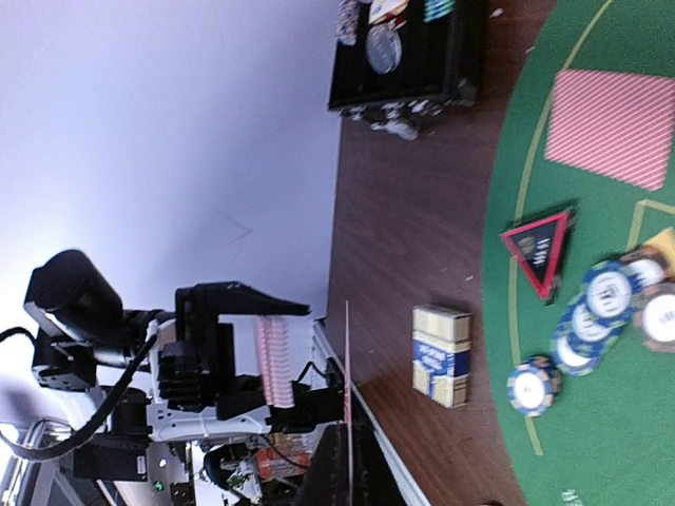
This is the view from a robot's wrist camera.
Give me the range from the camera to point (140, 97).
50.5 cm or so.
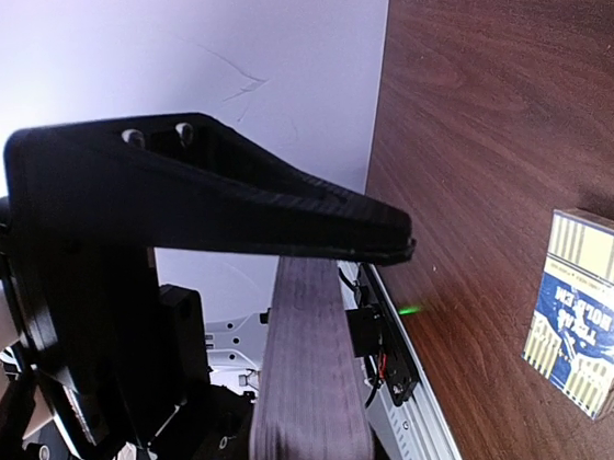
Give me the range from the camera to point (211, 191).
7.4 cm or so.
